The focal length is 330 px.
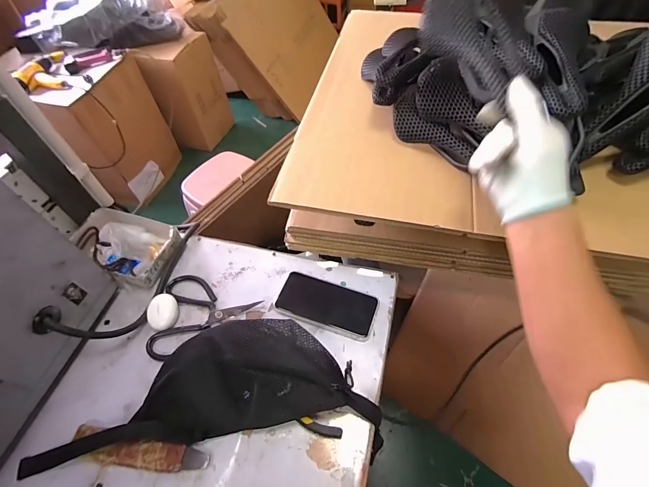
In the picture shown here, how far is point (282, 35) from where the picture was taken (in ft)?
6.662

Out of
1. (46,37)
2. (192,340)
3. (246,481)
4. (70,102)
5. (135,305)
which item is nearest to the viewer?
(246,481)

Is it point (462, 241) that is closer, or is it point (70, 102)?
point (462, 241)

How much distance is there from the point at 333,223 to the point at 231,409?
1.004ft

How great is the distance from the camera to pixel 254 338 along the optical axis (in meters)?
0.447

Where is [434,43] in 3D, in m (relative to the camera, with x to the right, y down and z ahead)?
(0.152, -0.275, 0.455)

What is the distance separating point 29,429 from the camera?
1.551 feet

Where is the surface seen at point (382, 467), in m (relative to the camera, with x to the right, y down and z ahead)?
(0.194, 0.745, 1.090)

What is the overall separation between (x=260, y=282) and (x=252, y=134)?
6.086 feet

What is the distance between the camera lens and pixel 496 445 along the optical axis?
1011mm

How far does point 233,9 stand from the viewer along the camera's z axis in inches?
69.19

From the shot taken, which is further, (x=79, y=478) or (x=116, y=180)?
(x=116, y=180)

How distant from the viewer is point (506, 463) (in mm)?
990

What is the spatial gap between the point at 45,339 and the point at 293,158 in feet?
1.475

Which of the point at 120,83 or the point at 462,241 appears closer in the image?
the point at 462,241

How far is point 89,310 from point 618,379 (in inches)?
27.33

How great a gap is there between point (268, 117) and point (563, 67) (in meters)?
1.952

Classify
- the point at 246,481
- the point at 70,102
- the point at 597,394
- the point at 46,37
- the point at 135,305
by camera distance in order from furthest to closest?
the point at 46,37, the point at 70,102, the point at 135,305, the point at 246,481, the point at 597,394

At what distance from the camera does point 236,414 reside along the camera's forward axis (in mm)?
406

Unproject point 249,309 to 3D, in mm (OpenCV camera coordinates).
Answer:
(-125, 110, 554)

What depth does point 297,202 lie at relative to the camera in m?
0.505

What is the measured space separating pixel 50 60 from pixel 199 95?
23.76 inches

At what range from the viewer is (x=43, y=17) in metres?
1.442
